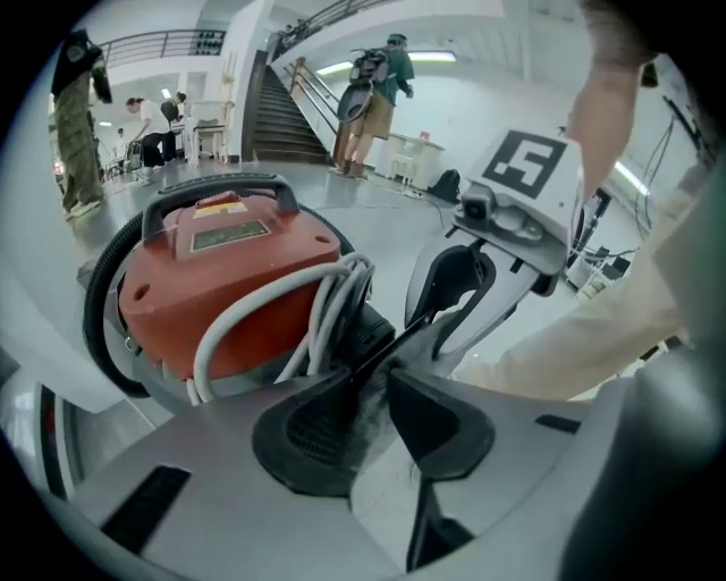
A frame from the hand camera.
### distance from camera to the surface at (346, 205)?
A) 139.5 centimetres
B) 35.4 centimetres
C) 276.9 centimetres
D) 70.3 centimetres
D)

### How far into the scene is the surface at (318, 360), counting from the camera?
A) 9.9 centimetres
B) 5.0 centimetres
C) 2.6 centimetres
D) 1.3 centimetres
A)

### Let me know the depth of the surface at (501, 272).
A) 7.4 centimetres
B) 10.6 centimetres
B)

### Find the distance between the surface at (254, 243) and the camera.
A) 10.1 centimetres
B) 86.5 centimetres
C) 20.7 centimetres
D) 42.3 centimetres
A)

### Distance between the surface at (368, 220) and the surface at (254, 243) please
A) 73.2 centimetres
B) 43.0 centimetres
A)

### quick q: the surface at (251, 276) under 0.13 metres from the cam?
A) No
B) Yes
B)

